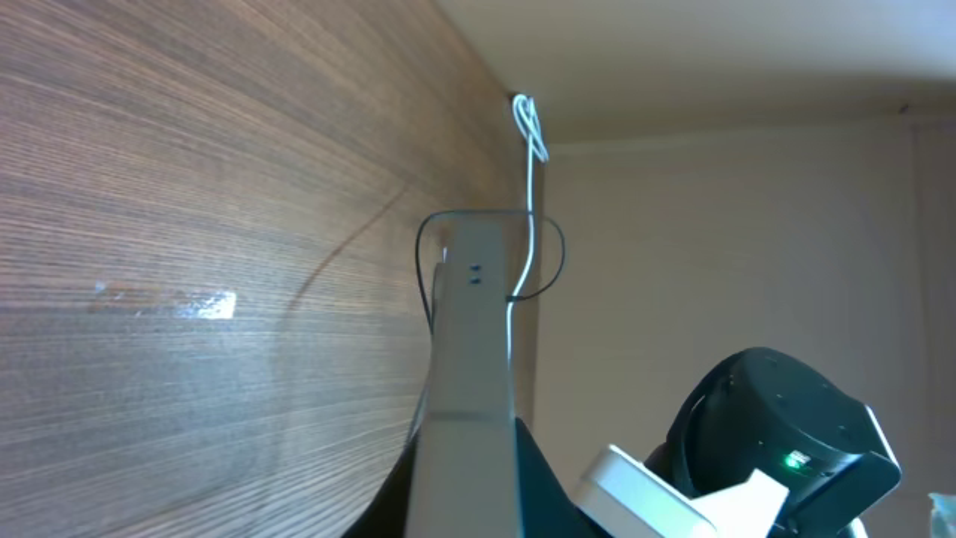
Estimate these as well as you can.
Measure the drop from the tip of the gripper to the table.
0.254 m
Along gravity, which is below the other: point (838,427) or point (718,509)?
point (718,509)
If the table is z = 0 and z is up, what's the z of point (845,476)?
0.352 m
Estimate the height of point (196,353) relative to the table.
0.000 m
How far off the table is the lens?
0.292 m
